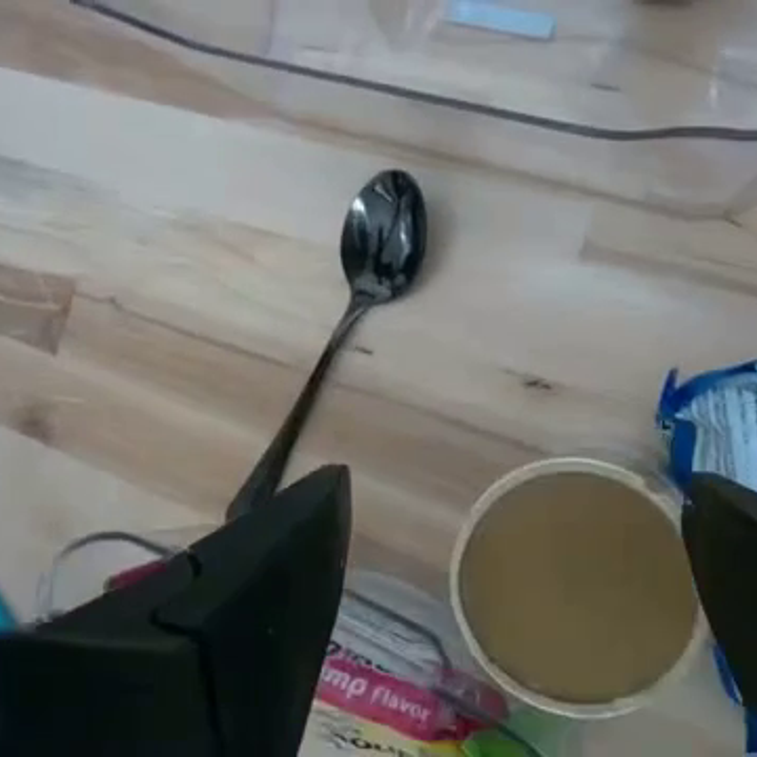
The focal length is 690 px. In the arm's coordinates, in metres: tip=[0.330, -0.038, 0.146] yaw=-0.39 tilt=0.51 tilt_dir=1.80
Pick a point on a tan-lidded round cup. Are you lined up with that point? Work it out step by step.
Tan-lidded round cup: at (585, 465)
Going straight down, the gripper lands at: (567, 474)
Offset right in the picture ≈ 0.005 m
Offset up in the picture ≈ 0.002 m
Picture right, in the arm's axes = (cos(yaw), sin(yaw)) = (cos(-0.39), sin(-0.39)) = (0.925, -0.380)
Picture up, in the arm's axes = (-sin(yaw), cos(yaw)) = (0.380, 0.925)
Move = offset right * picture right + offset up * picture up = 0.005 * (0.925, -0.380) + 0.002 * (0.380, 0.925) = (0.005, 0.000) m
Target = tip + move = (0.330, -0.038) + (0.005, 0.000) = (0.335, -0.038) m
Length of the move = sqrt(0.005^2 + 0.000^2) = 0.005 m
Lined up (within 0.02 m)? 0.005 < 0.02, so yes
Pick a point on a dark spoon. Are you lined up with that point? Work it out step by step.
Dark spoon: at (383, 240)
Going straight down, the gripper lands at: (567, 474)
Offset right in the picture ≈ -0.085 m
Offset up in the picture ≈ 0.082 m
Picture right, in the arm's axes = (cos(yaw), sin(yaw)) = (cos(-0.39), sin(-0.39)) = (0.925, -0.380)
Picture up, in the arm's axes = (-sin(yaw), cos(yaw)) = (0.380, 0.925)
Move = offset right * picture right + offset up * picture up = -0.085 * (0.925, -0.380) + 0.082 * (0.380, 0.925) = (-0.047, 0.108) m
Target = tip + move = (0.330, -0.038) + (-0.047, 0.108) = (0.283, 0.070) m
Length of the move = sqrt((-0.047)^2 + 0.108^2) = 0.118 m
Lined up (within 0.02 m)? 0.118 >= 0.02, so no
